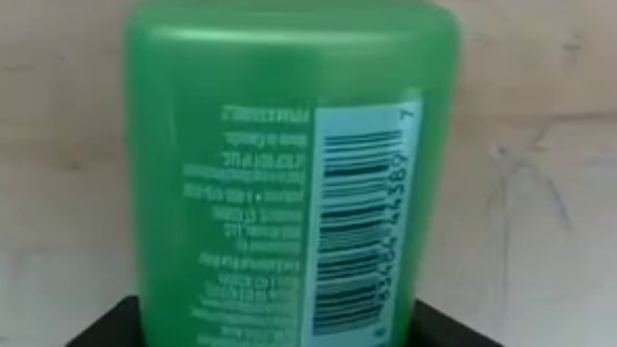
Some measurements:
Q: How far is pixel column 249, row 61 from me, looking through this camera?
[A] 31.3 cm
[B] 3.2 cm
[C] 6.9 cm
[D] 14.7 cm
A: [C]
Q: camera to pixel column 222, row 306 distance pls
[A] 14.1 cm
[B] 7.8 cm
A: [B]
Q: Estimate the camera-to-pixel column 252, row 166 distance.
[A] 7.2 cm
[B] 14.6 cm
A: [A]
